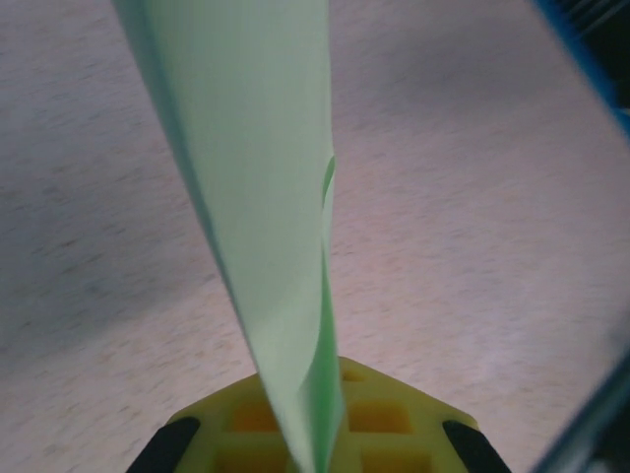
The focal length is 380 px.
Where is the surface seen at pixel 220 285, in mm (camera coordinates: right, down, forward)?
(-66, 35, 269)

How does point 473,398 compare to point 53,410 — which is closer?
point 53,410

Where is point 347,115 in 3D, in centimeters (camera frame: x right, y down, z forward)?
(3.1, -11.2, 35.8)

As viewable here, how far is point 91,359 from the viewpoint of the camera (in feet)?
0.749

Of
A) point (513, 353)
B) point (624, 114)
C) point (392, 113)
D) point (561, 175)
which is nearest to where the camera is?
point (513, 353)

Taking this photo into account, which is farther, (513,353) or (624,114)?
(624,114)

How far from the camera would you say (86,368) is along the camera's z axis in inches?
8.90

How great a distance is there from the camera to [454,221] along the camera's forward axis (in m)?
0.363

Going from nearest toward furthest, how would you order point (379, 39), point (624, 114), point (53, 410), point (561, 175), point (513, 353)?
point (53, 410) → point (513, 353) → point (379, 39) → point (561, 175) → point (624, 114)

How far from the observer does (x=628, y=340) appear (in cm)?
39.5

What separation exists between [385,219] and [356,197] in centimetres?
3.2

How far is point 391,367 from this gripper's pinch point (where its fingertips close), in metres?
0.220

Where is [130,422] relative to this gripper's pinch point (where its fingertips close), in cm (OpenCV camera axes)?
(-11.1, 7.6, 13.2)

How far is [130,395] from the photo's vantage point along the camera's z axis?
230 millimetres

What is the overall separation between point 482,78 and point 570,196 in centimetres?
17.1

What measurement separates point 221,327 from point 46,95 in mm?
205

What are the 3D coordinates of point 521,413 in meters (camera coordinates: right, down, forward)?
(0.175, 0.150, 0.322)

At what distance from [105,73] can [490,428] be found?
0.411 meters

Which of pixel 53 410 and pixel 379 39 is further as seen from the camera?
pixel 379 39

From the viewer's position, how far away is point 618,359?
0.382m

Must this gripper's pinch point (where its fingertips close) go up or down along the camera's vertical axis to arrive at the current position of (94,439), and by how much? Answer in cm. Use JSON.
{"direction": "down", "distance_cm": 8.2}

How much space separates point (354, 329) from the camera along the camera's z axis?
11.55 inches

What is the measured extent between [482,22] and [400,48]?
15.9 cm

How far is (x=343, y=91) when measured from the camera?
1.198 feet

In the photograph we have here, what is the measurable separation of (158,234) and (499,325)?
0.973ft

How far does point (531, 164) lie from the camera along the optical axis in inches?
16.93

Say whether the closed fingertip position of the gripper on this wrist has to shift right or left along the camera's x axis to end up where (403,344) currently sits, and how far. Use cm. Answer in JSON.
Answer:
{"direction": "right", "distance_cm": 6.9}
